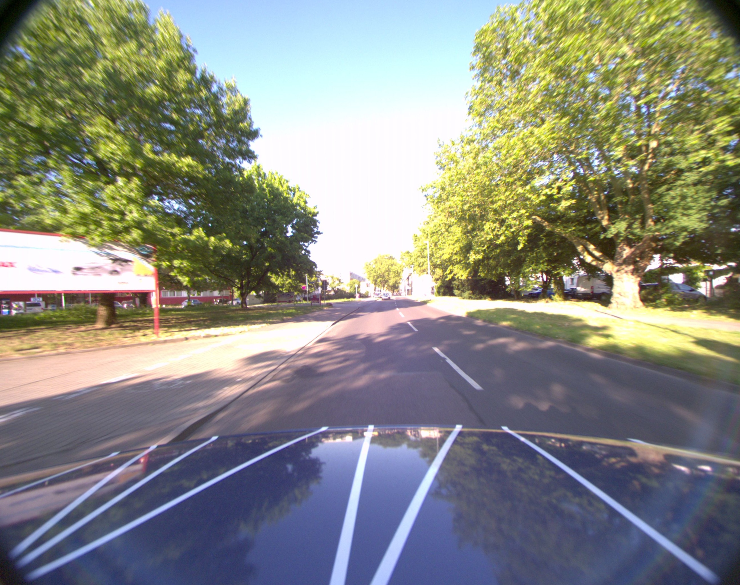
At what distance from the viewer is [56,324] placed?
1254 cm

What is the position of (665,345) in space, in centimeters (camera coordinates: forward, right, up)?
(621, 704, -119)

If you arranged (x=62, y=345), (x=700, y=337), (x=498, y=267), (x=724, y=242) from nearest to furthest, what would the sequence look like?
(x=700, y=337) → (x=62, y=345) → (x=724, y=242) → (x=498, y=267)

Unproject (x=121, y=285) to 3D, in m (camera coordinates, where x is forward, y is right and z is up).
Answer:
(8.13, -7.83, 0.31)

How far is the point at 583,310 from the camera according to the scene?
15.8 meters

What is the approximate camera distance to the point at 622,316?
11899 millimetres

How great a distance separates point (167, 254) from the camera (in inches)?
376

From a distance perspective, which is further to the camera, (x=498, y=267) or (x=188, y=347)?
(x=498, y=267)

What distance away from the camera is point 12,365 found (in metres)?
6.29

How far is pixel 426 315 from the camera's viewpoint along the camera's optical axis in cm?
1648

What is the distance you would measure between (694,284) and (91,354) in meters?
49.3

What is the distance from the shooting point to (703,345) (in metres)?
5.91

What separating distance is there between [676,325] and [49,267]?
770 inches

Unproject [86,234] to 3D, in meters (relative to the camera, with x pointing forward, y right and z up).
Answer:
(7.73, -8.46, 1.81)

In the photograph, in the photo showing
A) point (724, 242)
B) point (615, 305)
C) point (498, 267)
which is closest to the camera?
point (724, 242)

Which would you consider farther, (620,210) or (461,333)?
(620,210)

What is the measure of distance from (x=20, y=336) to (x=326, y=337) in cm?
1098

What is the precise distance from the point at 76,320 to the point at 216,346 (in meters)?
11.3

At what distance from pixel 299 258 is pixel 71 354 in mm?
15600

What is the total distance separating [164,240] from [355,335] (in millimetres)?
7192

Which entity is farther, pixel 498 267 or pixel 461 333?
pixel 498 267

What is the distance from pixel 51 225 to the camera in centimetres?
639

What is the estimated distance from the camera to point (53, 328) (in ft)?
37.2
